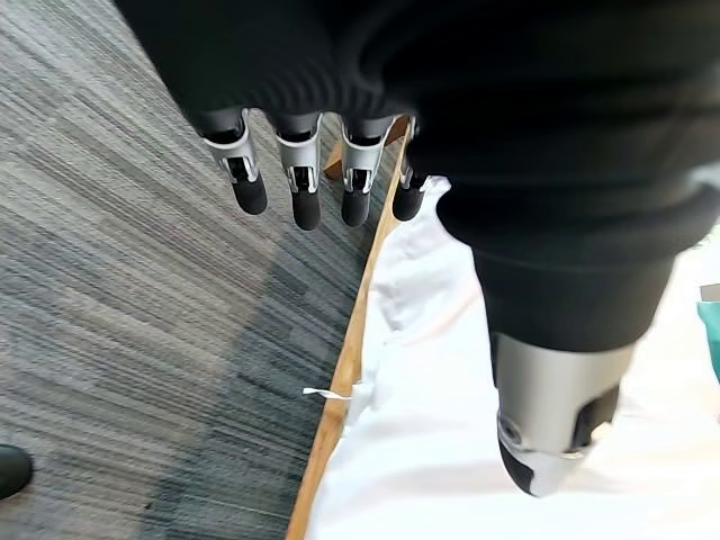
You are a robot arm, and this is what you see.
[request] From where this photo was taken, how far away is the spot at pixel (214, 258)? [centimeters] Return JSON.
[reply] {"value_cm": 62.8}
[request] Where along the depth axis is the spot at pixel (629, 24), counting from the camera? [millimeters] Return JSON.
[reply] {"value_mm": 42}
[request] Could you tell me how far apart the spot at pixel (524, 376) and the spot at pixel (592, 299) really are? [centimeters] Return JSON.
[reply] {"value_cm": 2.5}
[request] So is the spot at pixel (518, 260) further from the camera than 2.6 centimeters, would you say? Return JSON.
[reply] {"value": true}
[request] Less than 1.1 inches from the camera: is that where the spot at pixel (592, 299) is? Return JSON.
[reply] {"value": false}
